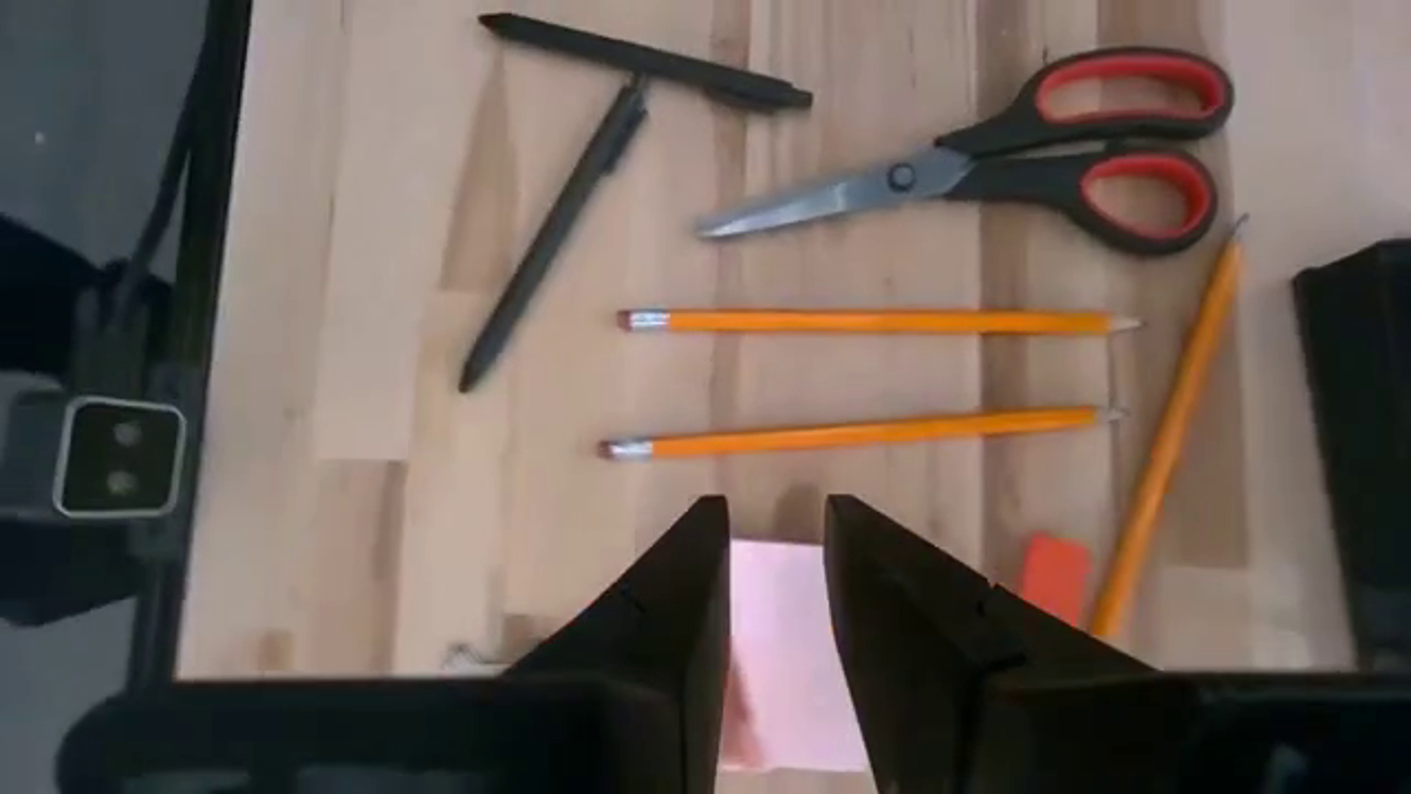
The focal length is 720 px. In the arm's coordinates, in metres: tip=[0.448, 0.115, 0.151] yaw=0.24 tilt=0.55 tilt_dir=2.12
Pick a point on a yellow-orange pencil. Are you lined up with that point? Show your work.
Yellow-orange pencil: pixel (1134, 543)
Where the gripper would land: (827, 517)
Gap right in the picture: about 0.103 m
Gap up in the picture: about -0.008 m
Picture right, in the arm's axes = (cos(yaw), sin(yaw)) = (cos(0.24), sin(0.24)) = (0.971, 0.238)
Picture up, in the arm's axes = (-sin(yaw), cos(yaw)) = (-0.238, 0.971)
Move = gap right * picture right + gap up * picture up = 0.103 * (0.971, 0.238) + (-0.008) * (-0.238, 0.971) = (0.102, 0.017) m
Goal = tip + move = (0.448, 0.115) + (0.102, 0.017) = (0.550, 0.132) m
Length of the move = sqrt(0.102^2 + 0.017^2) = 0.103 m
Lined up (within 0.02 m)? 0.103 >= 0.02, so no
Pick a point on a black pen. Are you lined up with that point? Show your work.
Black pen: pixel (625, 117)
Where the gripper would land: (827, 517)
Gap right in the picture: about -0.075 m
Gap up in the picture: about 0.155 m
Picture right, in the arm's axes = (cos(yaw), sin(yaw)) = (cos(0.24), sin(0.24)) = (0.971, 0.238)
Picture up, in the arm's axes = (-sin(yaw), cos(yaw)) = (-0.238, 0.971)
Move = gap right * picture right + gap up * picture up = -0.075 * (0.971, 0.238) + 0.155 * (-0.238, 0.971) = (-0.110, 0.133) m
Goal = tip + move = (0.448, 0.115) + (-0.110, 0.133) = (0.338, 0.248) m
Length of the move = sqrt((-0.110)^2 + 0.133^2) = 0.173 m
Lined up (within 0.02 m)? 0.173 >= 0.02, so no
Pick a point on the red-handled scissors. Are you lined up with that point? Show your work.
Red-handled scissors: pixel (962, 168)
Where the gripper would land: (827, 517)
Gap right in the picture: about 0.052 m
Gap up in the picture: about 0.126 m
Picture right, in the arm's axes = (cos(yaw), sin(yaw)) = (cos(0.24), sin(0.24)) = (0.971, 0.238)
Picture up, in the arm's axes = (-sin(yaw), cos(yaw)) = (-0.238, 0.971)
Move = gap right * picture right + gap up * picture up = 0.052 * (0.971, 0.238) + 0.126 * (-0.238, 0.971) = (0.021, 0.135) m
Goal = tip + move = (0.448, 0.115) + (0.021, 0.135) = (0.469, 0.250) m
Length of the move = sqrt(0.021^2 + 0.135^2) = 0.137 m
Lined up (within 0.02 m)? 0.137 >= 0.02, so no
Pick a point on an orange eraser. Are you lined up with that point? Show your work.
Orange eraser: pixel (1054, 559)
Where the gripper would land: (827, 517)
Gap right in the picture: about 0.077 m
Gap up in the picture: about -0.014 m
Picture right, in the arm's axes = (cos(yaw), sin(yaw)) = (cos(0.24), sin(0.24)) = (0.971, 0.238)
Picture up, in the arm's axes = (-sin(yaw), cos(yaw)) = (-0.238, 0.971)
Move = gap right * picture right + gap up * picture up = 0.077 * (0.971, 0.238) + (-0.014) * (-0.238, 0.971) = (0.078, 0.005) m
Goal = tip + move = (0.448, 0.115) + (0.078, 0.005) = (0.526, 0.120) m
Length of the move = sqrt(0.078^2 + 0.005^2) = 0.078 m
Lined up (within 0.02 m)? 0.078 >= 0.02, so no
